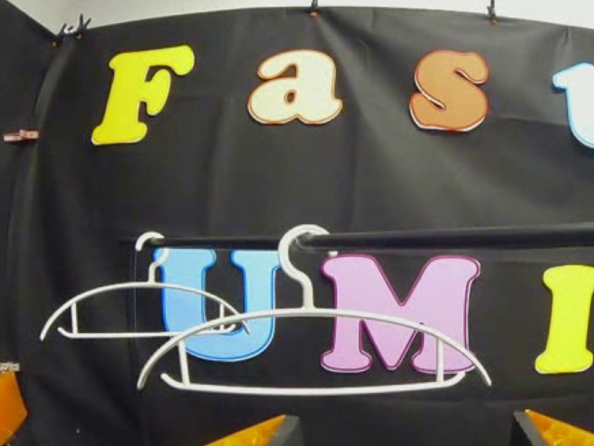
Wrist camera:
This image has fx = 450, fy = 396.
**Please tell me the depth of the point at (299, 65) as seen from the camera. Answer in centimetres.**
105.5

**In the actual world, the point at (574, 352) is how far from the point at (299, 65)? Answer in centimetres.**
104.4

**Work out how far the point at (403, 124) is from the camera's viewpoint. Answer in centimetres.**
99.4

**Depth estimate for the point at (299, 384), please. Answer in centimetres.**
88.6

